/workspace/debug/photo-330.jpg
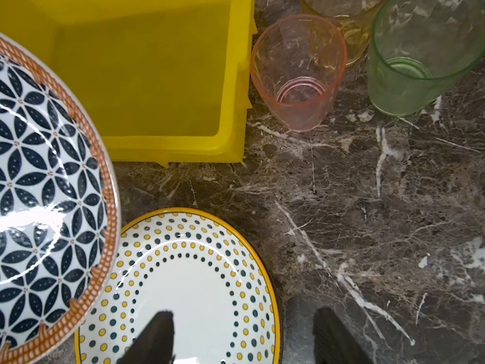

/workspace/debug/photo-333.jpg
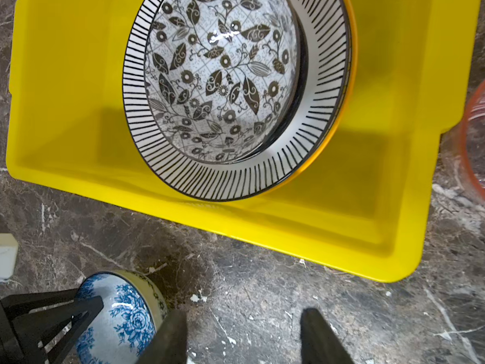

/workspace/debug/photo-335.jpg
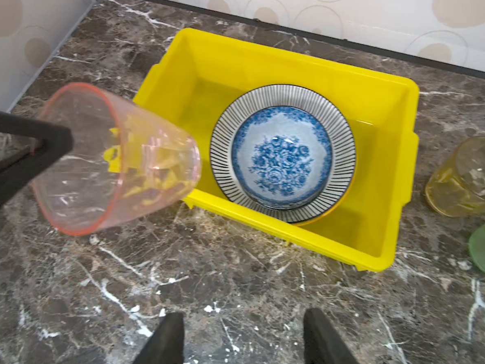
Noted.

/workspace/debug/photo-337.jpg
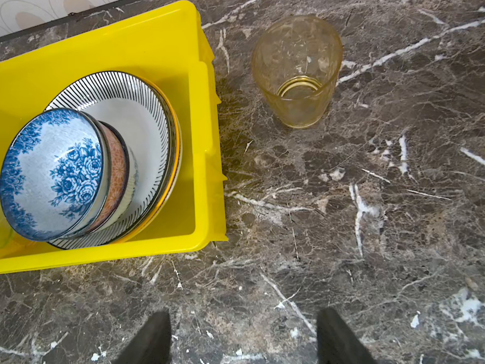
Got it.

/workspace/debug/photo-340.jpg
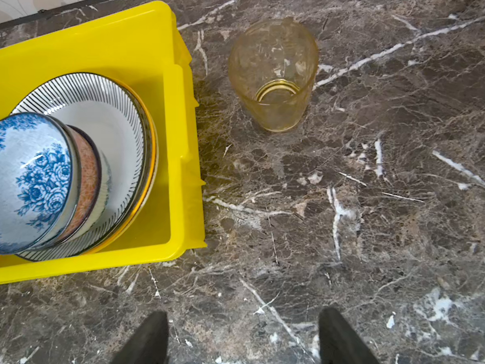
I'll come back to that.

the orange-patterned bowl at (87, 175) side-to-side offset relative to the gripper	13.6 centimeters left.
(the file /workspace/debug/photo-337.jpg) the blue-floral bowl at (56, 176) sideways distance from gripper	20.1 centimeters left.
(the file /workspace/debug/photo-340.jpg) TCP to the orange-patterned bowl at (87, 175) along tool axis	15.5 centimeters.
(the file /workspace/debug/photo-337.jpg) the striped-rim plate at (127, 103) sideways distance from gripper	14.4 centimeters left.
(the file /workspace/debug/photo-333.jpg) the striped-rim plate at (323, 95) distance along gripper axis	13.8 centimeters.
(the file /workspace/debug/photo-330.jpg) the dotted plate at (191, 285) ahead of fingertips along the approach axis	14.5 centimeters.
